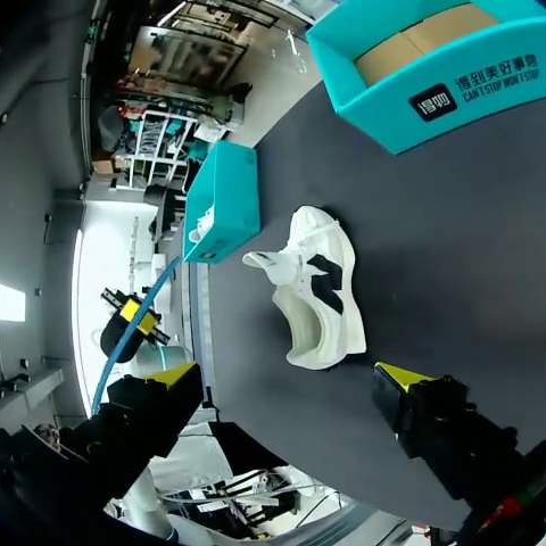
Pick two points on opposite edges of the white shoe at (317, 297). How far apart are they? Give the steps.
True size: about 21.2 cm
Edges: (290, 237), (344, 357)
Apparent size = sqrt((344 - 290)^2 + (357 - 237)^2) = 132 px
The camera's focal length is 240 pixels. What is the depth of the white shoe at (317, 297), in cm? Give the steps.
Depth = focal length * true size / apparent size = 240 * 21.2 / 132 = 38.5 cm
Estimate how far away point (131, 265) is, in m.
3.490
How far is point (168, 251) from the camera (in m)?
2.153
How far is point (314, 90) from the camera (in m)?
0.469
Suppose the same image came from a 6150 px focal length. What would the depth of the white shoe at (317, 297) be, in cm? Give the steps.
Depth = focal length * true size / apparent size = 6150 * 21.2 / 132 = 987.7 cm
